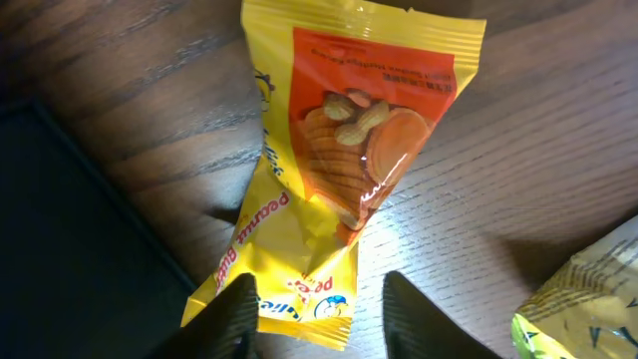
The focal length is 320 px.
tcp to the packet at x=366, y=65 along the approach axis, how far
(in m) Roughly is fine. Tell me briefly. 0.01 metres from the fingertips.
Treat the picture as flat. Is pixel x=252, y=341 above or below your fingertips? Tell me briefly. Pixel x=252, y=341 appears below the fingertips in the picture.
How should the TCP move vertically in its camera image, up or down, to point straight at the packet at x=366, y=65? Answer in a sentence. I'd say up.
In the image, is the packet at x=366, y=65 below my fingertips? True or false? False.
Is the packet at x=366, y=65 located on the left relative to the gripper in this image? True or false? false
